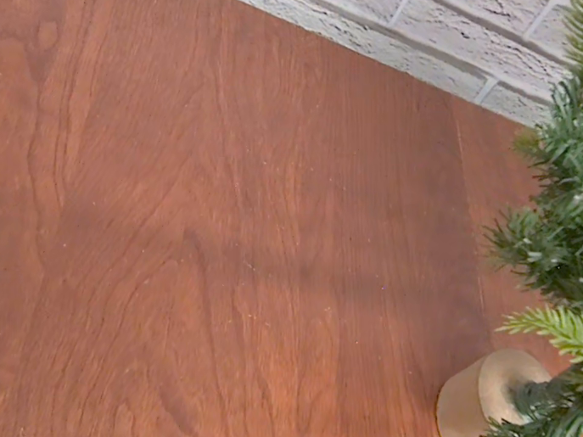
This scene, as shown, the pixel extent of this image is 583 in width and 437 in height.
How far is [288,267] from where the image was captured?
403 millimetres

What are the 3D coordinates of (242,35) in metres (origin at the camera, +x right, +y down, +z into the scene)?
(-0.040, -0.144, 0.508)

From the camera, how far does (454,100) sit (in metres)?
0.59

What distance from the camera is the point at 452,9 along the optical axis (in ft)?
1.83

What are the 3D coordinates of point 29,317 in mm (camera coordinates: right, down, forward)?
(-142, 52, 322)

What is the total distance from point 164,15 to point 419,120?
24.1 centimetres

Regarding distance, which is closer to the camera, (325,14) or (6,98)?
(6,98)

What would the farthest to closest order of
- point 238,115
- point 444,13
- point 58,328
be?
point 444,13, point 238,115, point 58,328

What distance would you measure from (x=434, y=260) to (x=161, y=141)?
228 millimetres

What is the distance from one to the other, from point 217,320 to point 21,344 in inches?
4.27

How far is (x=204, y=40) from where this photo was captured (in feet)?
1.60

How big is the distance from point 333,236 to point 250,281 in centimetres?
8.1

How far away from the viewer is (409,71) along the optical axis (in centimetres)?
60.9

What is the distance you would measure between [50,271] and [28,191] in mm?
53

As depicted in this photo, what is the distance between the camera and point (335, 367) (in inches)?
14.76

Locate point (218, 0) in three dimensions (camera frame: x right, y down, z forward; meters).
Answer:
(-0.061, -0.175, 0.521)

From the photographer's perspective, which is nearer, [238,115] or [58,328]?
[58,328]

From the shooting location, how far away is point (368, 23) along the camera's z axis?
571 mm

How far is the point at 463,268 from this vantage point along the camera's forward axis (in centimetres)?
46.8

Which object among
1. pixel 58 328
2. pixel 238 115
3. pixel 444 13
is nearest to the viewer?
pixel 58 328

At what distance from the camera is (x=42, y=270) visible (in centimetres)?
33.9

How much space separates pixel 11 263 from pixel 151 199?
0.303 ft
